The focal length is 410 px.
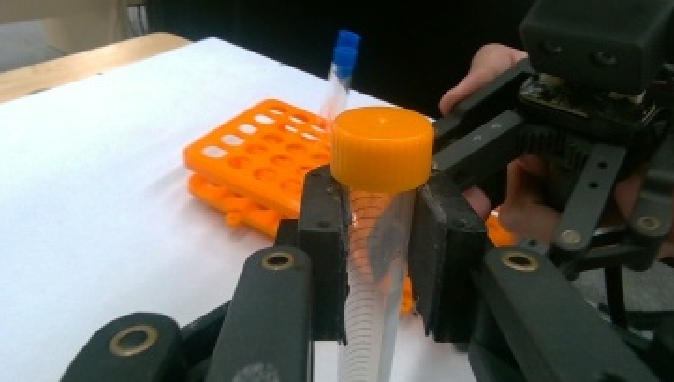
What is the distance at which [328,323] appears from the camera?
0.084 meters

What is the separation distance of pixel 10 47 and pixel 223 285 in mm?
2259

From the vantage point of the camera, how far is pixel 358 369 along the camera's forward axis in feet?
0.367

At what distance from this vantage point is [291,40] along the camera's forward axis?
1.269m

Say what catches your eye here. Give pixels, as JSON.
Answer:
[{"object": "clear tube", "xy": [375, 249]}]

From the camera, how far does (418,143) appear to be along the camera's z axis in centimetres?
8.7

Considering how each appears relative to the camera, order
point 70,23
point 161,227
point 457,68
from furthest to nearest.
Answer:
point 70,23 > point 457,68 > point 161,227

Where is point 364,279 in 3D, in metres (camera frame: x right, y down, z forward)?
(0.006, 0.021, 0.097)

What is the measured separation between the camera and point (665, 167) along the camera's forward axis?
5.16 inches

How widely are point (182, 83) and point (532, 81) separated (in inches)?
16.33

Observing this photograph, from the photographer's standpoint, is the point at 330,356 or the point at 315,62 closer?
the point at 330,356

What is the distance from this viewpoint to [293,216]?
27.6 cm

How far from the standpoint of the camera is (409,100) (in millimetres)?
1134

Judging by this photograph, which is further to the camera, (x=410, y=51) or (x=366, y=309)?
(x=410, y=51)

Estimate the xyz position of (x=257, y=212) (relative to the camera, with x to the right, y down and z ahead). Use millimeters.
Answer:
(-59, 16, 301)

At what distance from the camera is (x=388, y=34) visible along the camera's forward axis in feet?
3.566

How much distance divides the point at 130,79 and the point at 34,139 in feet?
0.472

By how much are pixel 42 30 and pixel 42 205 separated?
7.256ft
